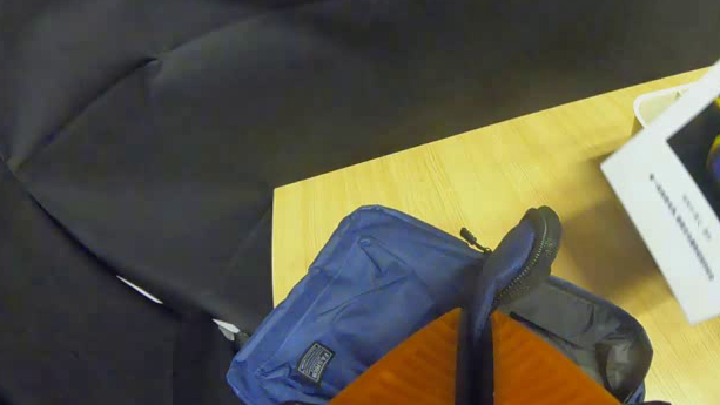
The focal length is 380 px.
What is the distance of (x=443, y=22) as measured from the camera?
0.42 m

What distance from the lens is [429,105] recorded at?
542mm

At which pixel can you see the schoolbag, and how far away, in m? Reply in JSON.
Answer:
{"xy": [370, 305], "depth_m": 0.452}

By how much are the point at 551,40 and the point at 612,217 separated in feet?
1.03

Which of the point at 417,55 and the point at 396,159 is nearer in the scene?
the point at 417,55

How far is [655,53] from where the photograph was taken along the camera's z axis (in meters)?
0.47

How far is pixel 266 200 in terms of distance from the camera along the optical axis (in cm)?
65.6

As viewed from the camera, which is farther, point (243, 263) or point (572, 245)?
point (243, 263)

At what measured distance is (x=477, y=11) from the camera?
0.40m

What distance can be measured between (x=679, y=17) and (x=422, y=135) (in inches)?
20.93

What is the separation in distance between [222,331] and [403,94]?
595 millimetres

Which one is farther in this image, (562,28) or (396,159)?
(396,159)

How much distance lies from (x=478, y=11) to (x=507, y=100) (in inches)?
7.85

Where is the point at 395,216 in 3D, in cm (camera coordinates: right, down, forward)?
(4.7, 2.2, 50.2)

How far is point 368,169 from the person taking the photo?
25.01 inches

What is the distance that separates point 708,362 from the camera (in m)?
0.27

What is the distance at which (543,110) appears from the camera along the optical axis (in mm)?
593

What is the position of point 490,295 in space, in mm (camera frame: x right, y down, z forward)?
(50, 44, 141)
